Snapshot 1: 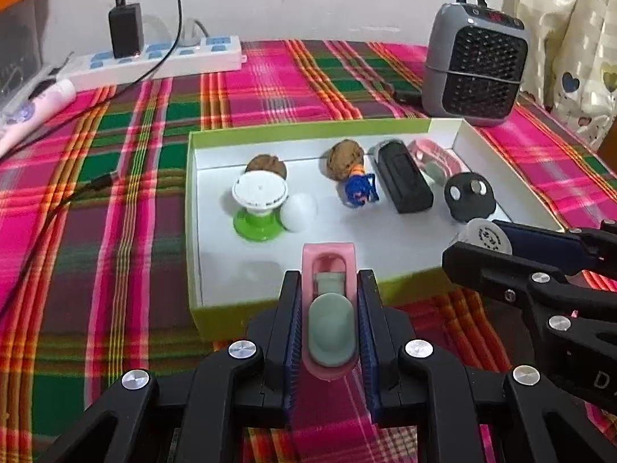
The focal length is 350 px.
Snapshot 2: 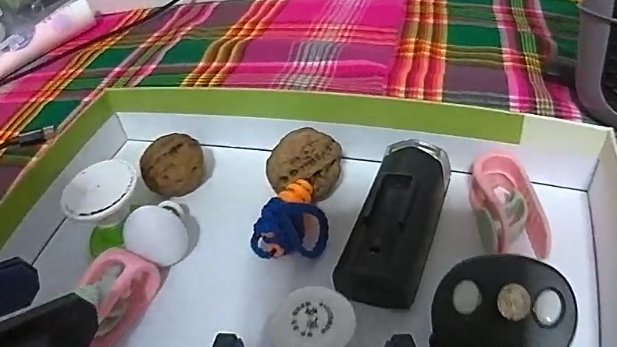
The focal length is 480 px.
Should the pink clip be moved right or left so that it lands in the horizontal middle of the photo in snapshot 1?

left

